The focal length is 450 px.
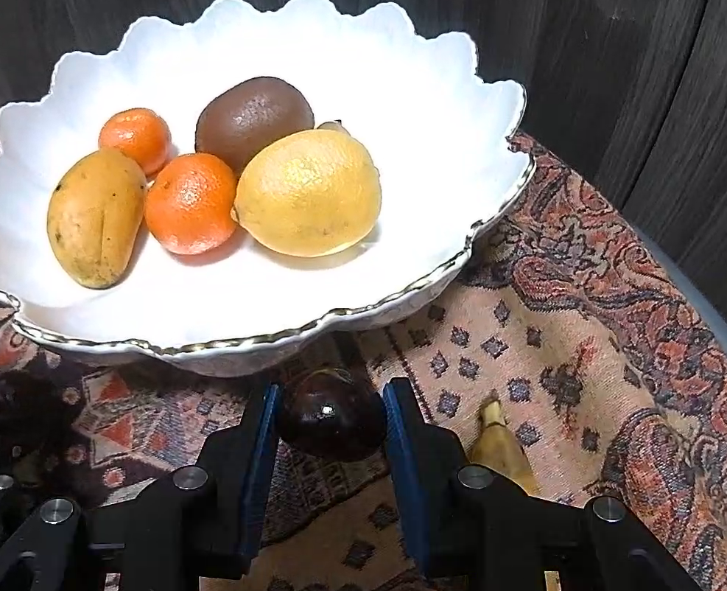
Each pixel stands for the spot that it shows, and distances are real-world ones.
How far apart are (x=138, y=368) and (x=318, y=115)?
18.6 cm

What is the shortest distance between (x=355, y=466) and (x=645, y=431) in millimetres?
107

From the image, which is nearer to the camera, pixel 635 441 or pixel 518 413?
pixel 635 441

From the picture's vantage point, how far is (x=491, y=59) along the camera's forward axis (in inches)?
13.65

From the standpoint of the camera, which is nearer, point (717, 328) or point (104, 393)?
point (104, 393)

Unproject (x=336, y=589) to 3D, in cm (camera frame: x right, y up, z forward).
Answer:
(-0.7, -10.1, 13.3)

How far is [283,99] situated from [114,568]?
0.21 meters

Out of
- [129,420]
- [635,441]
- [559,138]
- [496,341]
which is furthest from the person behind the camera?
[559,138]

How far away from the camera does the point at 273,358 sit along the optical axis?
0.14 m

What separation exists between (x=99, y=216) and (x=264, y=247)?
80 mm

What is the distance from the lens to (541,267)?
0.612 ft

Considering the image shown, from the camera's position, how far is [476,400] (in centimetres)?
17.5

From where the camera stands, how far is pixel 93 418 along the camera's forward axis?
16.4cm

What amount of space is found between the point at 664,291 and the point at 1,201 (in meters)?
0.33

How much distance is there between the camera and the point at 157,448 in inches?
6.30

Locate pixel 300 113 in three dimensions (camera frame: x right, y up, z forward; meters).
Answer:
(-0.031, 0.091, 0.213)

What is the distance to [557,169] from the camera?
239mm

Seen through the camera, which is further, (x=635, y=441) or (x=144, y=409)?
(x=144, y=409)

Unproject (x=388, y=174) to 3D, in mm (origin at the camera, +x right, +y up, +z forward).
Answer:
(14, 65, 239)

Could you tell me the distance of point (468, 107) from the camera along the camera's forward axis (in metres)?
0.22

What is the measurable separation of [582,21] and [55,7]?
18.07 inches

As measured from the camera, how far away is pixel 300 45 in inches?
10.82

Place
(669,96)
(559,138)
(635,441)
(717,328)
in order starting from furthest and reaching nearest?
1. (559,138)
2. (717,328)
3. (669,96)
4. (635,441)
